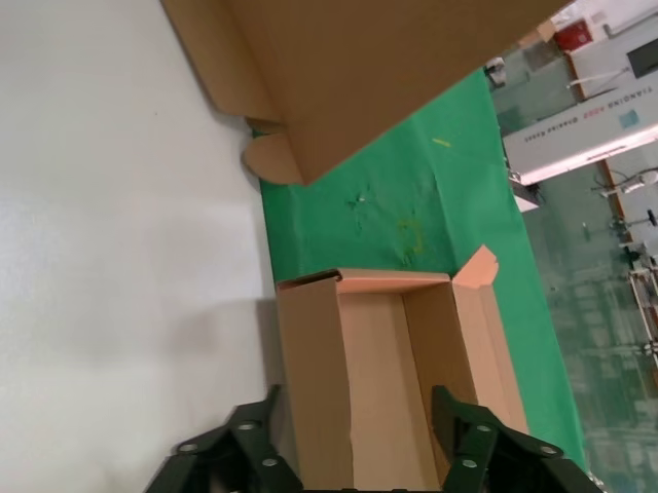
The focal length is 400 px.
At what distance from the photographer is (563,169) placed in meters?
2.132

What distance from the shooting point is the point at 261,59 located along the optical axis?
11.92 inches

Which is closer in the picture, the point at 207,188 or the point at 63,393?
the point at 63,393

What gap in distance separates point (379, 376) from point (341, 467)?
0.120m

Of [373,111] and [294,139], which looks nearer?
[373,111]

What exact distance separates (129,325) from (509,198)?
0.650 m

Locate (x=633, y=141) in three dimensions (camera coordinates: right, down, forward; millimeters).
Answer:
(1420, -506, 1868)

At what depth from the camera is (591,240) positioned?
4.558 meters

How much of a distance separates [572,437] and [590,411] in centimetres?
337.3

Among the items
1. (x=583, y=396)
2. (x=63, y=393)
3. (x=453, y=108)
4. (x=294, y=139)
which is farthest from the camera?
(x=583, y=396)

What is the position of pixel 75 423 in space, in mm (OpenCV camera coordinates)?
(-123, 84, 191)

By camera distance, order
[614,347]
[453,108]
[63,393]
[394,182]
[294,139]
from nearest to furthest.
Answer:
[63,393] → [294,139] → [394,182] → [453,108] → [614,347]

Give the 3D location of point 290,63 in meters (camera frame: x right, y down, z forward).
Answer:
(-0.029, -0.133, 0.287)

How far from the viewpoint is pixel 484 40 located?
0.209 m

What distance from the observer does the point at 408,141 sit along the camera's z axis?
0.486m

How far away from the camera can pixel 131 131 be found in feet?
0.816

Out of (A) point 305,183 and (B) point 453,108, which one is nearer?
(A) point 305,183

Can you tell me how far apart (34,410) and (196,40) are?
9.97 inches

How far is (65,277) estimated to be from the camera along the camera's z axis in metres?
0.203

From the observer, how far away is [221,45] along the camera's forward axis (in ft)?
0.980

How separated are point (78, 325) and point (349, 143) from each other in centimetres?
19.3

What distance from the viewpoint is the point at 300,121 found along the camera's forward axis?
0.297 m

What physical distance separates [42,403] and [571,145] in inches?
90.90
